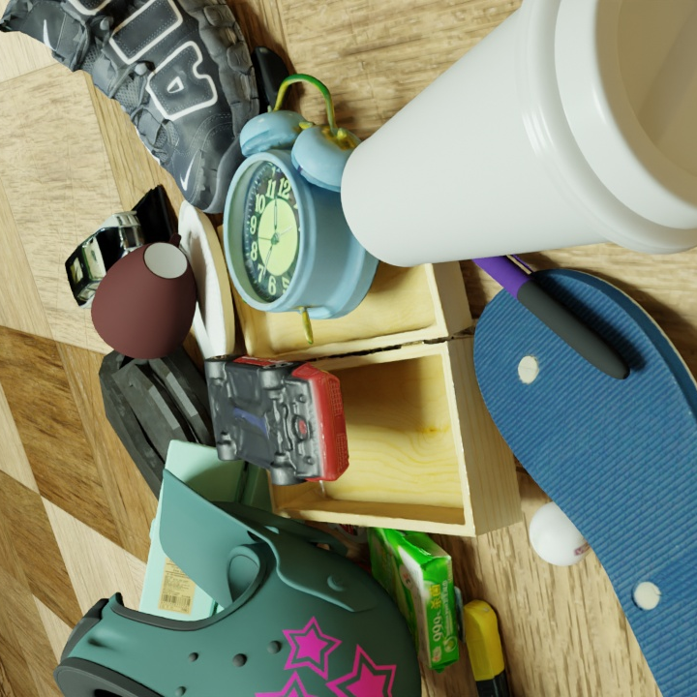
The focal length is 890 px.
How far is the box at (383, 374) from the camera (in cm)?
64.4
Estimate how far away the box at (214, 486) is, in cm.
79.0
